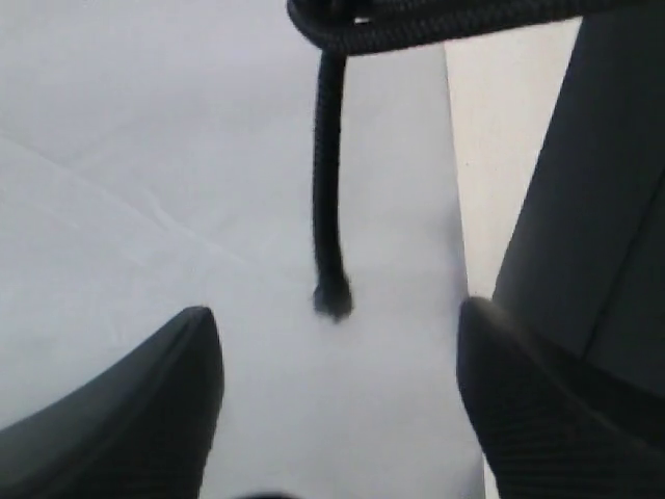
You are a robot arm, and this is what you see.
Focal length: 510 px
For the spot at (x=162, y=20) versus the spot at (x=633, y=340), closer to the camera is the spot at (x=633, y=340).
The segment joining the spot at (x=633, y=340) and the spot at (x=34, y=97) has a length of forty centimetres.
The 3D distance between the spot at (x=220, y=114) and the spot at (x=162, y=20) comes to nine centimetres.
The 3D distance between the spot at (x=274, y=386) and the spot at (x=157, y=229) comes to fourteen centimetres.
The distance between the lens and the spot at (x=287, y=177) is forty centimetres.
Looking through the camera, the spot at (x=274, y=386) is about thirty-five centimetres away.
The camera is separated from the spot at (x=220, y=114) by forty centimetres.
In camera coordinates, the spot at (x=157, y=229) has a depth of thirty-seven centimetres.
